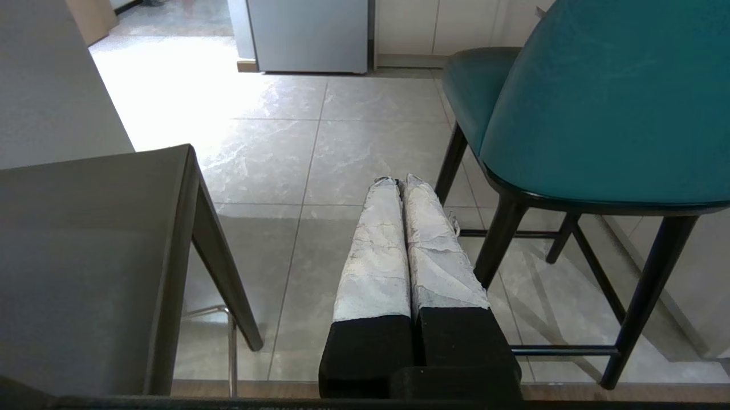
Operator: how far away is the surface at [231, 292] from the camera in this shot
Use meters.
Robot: Around 0.657 m
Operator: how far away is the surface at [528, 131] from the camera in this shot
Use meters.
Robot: Around 0.410 m
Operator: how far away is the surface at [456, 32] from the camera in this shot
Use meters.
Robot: Around 2.035 m
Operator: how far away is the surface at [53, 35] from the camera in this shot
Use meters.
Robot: Around 0.835 m
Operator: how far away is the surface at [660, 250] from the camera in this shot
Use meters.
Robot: Around 0.593 m
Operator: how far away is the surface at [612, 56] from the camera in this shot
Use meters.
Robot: Around 0.316 m
